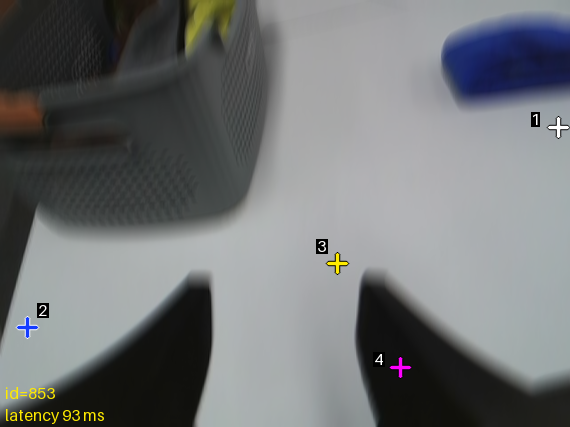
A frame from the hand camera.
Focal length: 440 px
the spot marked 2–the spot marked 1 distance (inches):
22.7
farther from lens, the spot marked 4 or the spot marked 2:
spot marked 2
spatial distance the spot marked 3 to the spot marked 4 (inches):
12.9
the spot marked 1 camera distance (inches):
18.7
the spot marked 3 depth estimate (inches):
16.3
